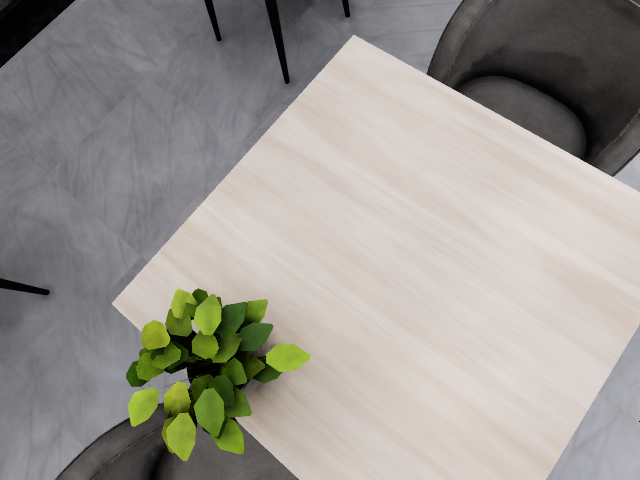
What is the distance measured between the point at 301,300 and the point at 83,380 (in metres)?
1.16

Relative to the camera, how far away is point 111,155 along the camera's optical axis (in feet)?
5.89

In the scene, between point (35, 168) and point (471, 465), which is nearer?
point (471, 465)

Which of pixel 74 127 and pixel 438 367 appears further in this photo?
pixel 74 127

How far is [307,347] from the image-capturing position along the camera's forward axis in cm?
73.8

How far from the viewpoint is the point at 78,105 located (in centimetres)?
189.5

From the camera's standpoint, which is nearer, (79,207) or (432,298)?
(432,298)

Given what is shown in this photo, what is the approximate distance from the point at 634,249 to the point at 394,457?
53.3cm

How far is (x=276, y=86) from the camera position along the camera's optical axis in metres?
1.82

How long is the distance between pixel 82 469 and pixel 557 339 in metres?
0.84

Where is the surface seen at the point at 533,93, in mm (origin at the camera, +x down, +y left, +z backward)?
(-394, -575, -1164)

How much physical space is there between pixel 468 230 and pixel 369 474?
0.44m

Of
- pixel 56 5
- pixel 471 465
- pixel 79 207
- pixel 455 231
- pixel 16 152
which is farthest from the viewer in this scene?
pixel 56 5

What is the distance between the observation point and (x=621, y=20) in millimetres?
905

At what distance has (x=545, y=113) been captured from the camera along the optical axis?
1.14 metres

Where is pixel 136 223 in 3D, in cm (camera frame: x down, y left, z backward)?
(-6.4, 71.6, -168.5)

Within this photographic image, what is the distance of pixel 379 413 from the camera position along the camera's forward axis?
694mm

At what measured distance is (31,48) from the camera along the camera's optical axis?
2027mm

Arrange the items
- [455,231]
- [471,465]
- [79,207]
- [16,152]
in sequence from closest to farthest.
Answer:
[471,465]
[455,231]
[79,207]
[16,152]

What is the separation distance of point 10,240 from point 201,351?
157.4cm

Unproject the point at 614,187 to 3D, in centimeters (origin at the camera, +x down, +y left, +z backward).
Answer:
(-9.4, -52.7, -77.3)

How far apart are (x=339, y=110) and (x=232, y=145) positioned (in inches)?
38.06

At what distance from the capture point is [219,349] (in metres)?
0.58
